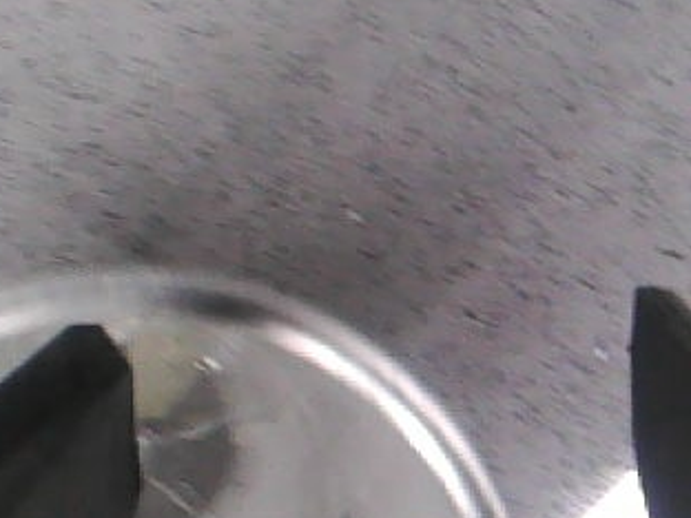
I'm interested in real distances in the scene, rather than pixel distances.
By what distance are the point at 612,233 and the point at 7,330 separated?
0.173 m

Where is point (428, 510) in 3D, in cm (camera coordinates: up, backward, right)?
(-6.7, -29.9, 2.2)

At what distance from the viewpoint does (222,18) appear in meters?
0.322

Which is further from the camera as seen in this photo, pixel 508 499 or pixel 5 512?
pixel 508 499

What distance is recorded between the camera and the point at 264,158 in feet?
1.035

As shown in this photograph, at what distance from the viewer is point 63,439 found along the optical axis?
0.097 meters

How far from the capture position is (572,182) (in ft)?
1.014

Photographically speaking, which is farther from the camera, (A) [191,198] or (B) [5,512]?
(A) [191,198]

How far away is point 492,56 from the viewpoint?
1.034 feet

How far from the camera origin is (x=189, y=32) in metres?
0.322

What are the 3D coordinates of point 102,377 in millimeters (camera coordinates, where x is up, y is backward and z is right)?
(-11, -107, -23)

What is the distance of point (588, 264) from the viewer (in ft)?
1.003

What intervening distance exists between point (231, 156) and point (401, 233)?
0.179 feet

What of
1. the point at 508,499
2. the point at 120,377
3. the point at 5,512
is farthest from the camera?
the point at 508,499

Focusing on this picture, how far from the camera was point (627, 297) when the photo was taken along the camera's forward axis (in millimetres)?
304

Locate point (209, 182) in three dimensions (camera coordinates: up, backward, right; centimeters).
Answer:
(2.2, -31.5, -4.0)

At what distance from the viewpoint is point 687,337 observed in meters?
0.110

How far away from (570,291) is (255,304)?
0.088 meters

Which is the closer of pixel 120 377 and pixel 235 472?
pixel 120 377

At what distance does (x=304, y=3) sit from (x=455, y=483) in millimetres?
144

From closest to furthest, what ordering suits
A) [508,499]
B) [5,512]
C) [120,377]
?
[5,512]
[120,377]
[508,499]

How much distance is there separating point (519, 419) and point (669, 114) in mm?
98

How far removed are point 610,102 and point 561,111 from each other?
1.4cm
